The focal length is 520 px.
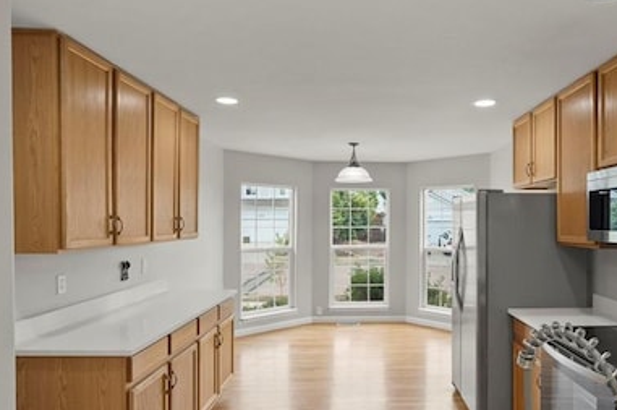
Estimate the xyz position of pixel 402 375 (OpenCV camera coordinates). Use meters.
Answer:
(0.89, 1.60, 4.78)

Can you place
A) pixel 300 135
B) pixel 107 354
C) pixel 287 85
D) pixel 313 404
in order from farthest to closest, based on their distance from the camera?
pixel 300 135 > pixel 313 404 > pixel 287 85 > pixel 107 354

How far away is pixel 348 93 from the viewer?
3.45 meters

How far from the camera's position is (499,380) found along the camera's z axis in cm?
342

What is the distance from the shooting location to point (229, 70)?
10.0 ft

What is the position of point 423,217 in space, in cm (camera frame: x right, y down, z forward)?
(159, 18, 701)

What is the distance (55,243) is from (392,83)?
6.57 ft

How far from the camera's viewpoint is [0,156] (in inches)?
44.9

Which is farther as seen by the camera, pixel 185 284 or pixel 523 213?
pixel 185 284

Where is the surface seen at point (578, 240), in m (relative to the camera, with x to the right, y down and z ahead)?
(1.64, 0.22, 2.97)

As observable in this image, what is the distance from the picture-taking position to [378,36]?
2394mm

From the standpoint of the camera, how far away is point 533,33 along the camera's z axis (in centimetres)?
226

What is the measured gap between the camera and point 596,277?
132 inches

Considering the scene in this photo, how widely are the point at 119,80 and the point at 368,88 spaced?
4.74 feet

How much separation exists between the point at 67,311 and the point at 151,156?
1.08m

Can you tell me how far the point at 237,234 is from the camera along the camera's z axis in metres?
6.53

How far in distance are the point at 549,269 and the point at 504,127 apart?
1550 mm

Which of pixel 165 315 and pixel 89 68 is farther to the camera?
pixel 165 315

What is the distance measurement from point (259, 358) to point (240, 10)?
4.11 metres

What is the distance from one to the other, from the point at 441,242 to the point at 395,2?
5.16 m

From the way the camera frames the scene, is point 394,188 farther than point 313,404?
Yes

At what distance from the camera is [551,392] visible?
257cm

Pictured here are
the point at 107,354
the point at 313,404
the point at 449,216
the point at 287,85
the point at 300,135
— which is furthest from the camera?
the point at 449,216
